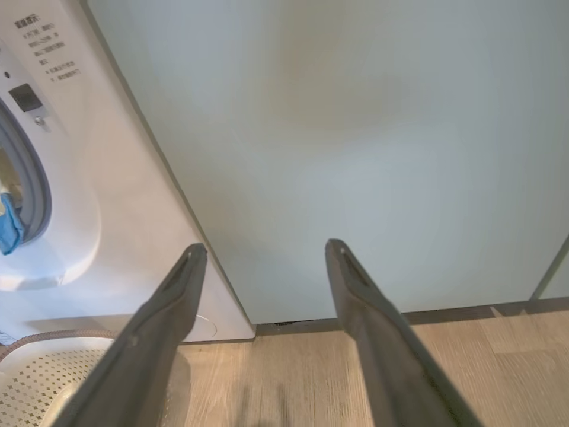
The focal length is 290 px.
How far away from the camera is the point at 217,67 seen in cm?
21.6

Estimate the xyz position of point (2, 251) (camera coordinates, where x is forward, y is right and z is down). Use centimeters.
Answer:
(37.9, -40.6, 5.4)

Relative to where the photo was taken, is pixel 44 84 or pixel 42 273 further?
pixel 42 273

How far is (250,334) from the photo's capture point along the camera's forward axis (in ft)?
1.652

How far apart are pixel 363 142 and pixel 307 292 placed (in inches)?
9.20

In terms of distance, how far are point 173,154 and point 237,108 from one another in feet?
0.255

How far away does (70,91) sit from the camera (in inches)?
8.81

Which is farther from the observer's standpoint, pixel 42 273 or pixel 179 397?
pixel 179 397

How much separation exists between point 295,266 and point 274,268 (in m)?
0.027

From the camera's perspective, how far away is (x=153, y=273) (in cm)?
38.7

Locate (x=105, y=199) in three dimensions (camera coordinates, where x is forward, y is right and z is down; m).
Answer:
(0.301, -0.194, -0.015)

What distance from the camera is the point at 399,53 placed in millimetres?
212

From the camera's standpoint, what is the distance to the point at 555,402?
39.5 centimetres

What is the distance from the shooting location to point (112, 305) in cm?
44.6

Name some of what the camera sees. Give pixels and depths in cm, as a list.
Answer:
- white washing machine (84, 178): 30.0 cm

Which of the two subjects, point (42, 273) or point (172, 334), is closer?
point (172, 334)

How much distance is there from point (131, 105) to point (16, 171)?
0.184 meters

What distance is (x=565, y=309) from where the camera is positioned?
0.486 m
